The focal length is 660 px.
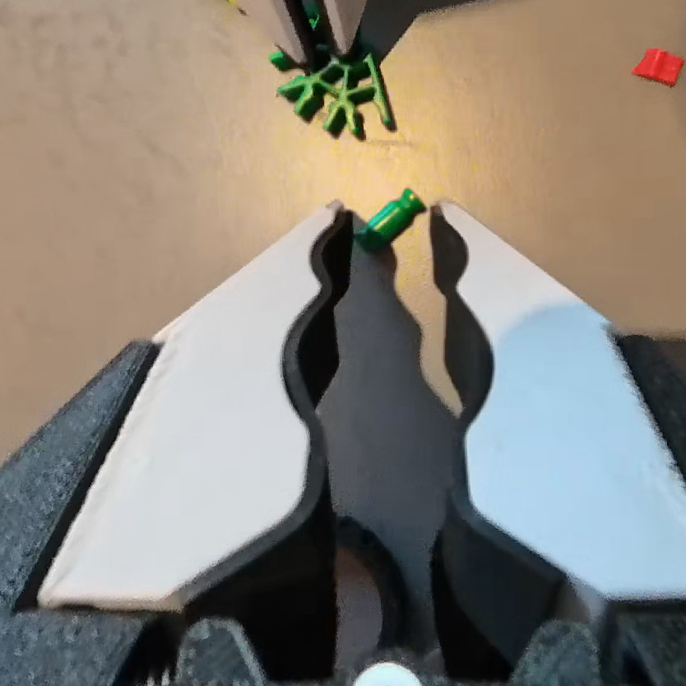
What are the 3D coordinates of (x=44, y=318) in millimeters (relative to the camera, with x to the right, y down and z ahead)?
(-75, -7, 176)

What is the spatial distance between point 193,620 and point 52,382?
126 millimetres

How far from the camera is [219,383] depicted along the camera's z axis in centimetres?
9.0

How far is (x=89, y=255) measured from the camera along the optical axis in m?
0.172

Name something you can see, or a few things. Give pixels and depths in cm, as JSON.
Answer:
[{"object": "short dark green rod", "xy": [387, 220], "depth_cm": 15.1}, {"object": "connector", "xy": [337, 94], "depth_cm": 15.1}]

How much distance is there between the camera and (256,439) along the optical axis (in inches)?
3.22

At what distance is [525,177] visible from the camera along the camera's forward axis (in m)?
0.147

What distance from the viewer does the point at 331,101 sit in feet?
0.507

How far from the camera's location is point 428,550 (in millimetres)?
160

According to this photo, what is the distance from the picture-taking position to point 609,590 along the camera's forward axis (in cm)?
6.4

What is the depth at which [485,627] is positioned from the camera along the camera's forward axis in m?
0.082

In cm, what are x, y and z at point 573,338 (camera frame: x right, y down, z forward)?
(3.3, -0.1, 9.3)
